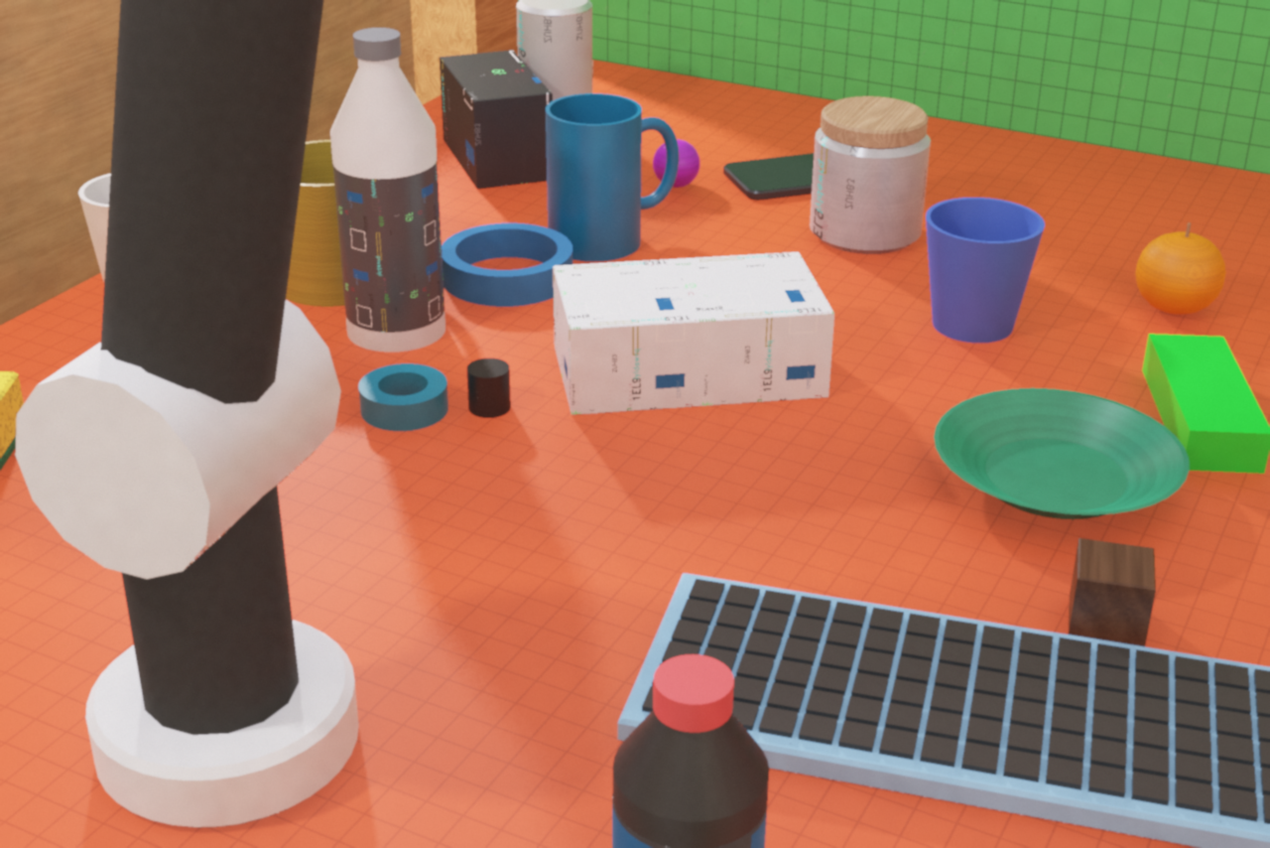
> i need the depth for the mug located at (601,173)
1274 mm
> what depth is the jar located at (869,175) at
1287 mm
> Which is farther from the spot the photo was taken from, point (704,804) or the cup located at (979,269)?
the cup located at (979,269)
> Which is further off, point (986,529) or point (457,355)?
point (457,355)
> How far does point (704,804) sit from the cup located at (979,269)?
613 mm
> Where along the depth axis is point (1235,614), counting from the camera?
917 mm
> How far does point (687,332) lie from the point of view of this shot?
1083 mm
